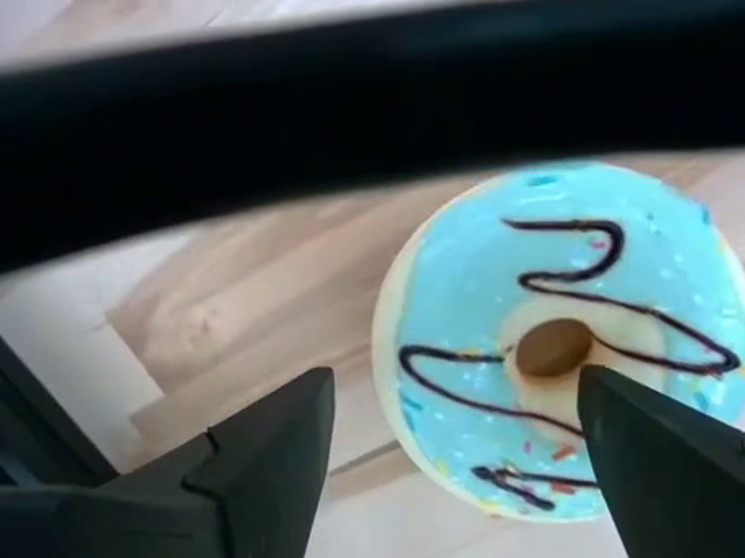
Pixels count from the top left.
Could you check if the dark squiggle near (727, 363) is to the left or right of the donut in this image? right
To reach the donut in this image, which way should the dark squiggle go vertically? up
